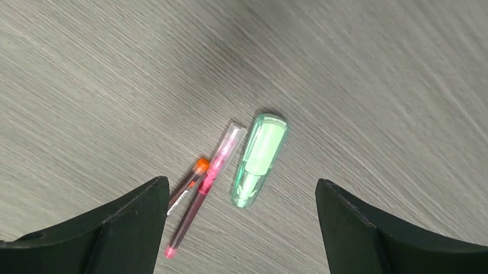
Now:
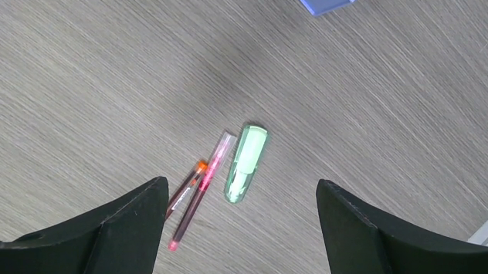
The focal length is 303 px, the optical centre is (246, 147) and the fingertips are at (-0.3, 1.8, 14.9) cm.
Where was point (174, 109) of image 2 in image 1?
[163, 94]
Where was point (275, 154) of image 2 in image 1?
[296, 149]
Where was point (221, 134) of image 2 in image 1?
[226, 125]
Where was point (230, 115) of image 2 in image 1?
[238, 101]
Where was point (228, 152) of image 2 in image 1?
[235, 148]
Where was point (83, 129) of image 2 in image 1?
[47, 119]
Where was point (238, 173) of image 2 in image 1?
[248, 174]
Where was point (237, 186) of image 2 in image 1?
[246, 189]
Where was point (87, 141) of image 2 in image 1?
[55, 134]
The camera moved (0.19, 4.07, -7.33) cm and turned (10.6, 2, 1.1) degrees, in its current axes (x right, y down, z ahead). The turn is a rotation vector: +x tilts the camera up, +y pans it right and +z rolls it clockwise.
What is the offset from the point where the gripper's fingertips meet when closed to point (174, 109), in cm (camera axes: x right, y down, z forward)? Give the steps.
Same point in image 1: (163, 94)
Lens distortion: small
Corrected for the turn = (163, 94) rotated by (-10.6, -2, -1.1) degrees = (152, 152)
Shift in y = 152 - 109 = 43 px
Pixels from centre = 152 - 147 = 5 px
Depth = (focal length · move down - pixels from centre · move ahead) / shift = (303 · 4.07 - 5 · (-7.33)) / 43 = (1233.21 - (-36.65)) / 43 = 1269.86 / 43 = 29.5 cm
Right of the camera = (x - centre x) · depth / focal length = (174 - 246) · 29.5 / 303 = -7.0 cm
Down from the camera = (y - centre y) · depth / focal length = (109 - 147) · 29.5 / 303 = -3.7 cm
Offset = (right, down, depth) - fingertips = (-7.0, -3.7, 29.5) - (-0.3, 1.8, 14.9) = (-6.7, -5.5, 14.6) cm
Would closing now pinch that exact spot? no
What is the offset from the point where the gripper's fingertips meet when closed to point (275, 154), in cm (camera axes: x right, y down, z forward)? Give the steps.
Same point in image 1: (296, 149)
Lens distortion: small
Corrected for the turn = (296, 149) rotated by (-10.6, -2, -1.1) degrees = (287, 205)
Shift in y = 205 - 154 = 51 px
Pixels from centre = 205 - 147 = 58 px
Depth = (focal length · move down - pixels from centre · move ahead) / shift = (303 · 4.07 - 58 · (-7.33)) / 51 = (1233.21 - (-425.14)) / 51 = 1658.35 / 51 = 32.5 cm
Right of the camera = (x - centre x) · depth / focal length = (275 - 246) · 32.5 / 303 = 3.1 cm
Down from the camera = (y - centre y) · depth / focal length = (154 - 147) · 32.5 / 303 = 0.8 cm
Offset = (right, down, depth) - fingertips = (3.1, 0.8, 32.5) - (-0.3, 1.8, 14.9) = (3.4, -1.0, 17.6) cm
Would closing now pinch that exact spot? no
